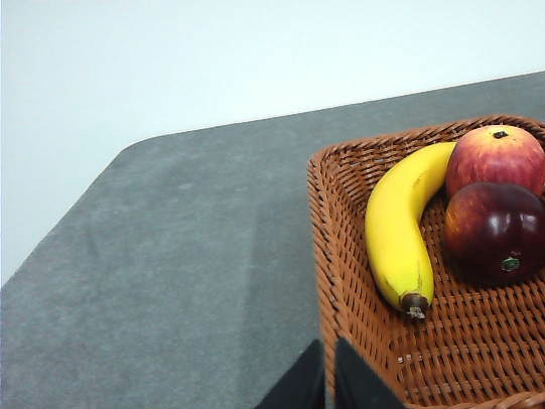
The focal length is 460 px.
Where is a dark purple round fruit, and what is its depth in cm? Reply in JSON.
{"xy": [498, 229], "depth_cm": 26.8}
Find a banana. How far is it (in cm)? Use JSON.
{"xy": [397, 252], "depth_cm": 27.4}
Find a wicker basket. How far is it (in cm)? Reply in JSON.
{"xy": [536, 360], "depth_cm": 24.7}
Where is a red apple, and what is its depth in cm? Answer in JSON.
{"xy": [498, 153], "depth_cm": 31.2}
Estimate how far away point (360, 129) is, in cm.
60.9
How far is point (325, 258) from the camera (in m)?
0.259
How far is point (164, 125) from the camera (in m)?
0.701
